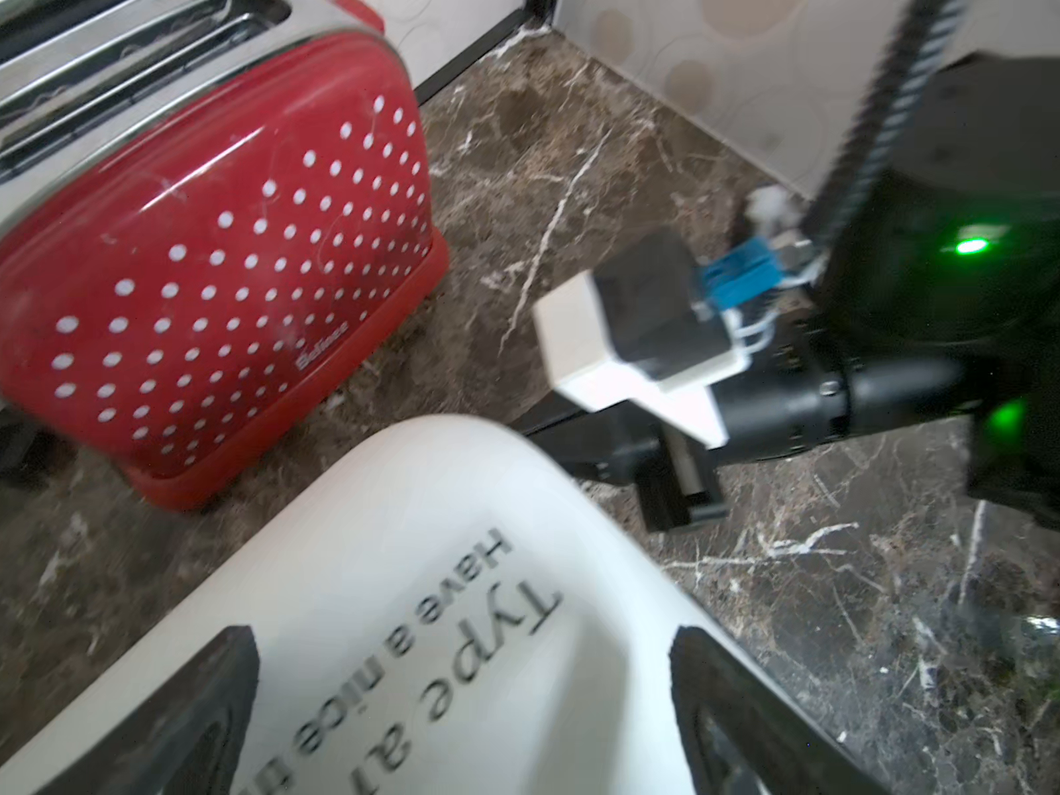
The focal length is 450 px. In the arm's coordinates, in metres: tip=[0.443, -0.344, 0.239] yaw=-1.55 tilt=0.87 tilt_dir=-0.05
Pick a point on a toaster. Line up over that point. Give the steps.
Toaster: at (131, 211)
Where the gripper would land: (462, 644)
Offset right in the picture: about -0.124 m
Offset up in the picture: about 0.138 m
Picture right, in the arm's axes = (cos(yaw), sin(yaw)) = (cos(-1.55), sin(-1.55)) = (0.021, -1.000)
Picture up, in the arm's axes = (-sin(yaw), cos(yaw)) = (1.000, 0.021)
Move = offset right * picture right + offset up * picture up = -0.124 * (0.021, -1.000) + 0.138 * (1.000, 0.021) = (0.135, 0.127) m
Target = tip + move = (0.443, -0.344) + (0.135, 0.127) = (0.578, -0.217) m
Length of the move = sqrt(0.135^2 + 0.127^2) = 0.185 m
Lined up already (within 0.02 m)? 0.185 >= 0.02, so no
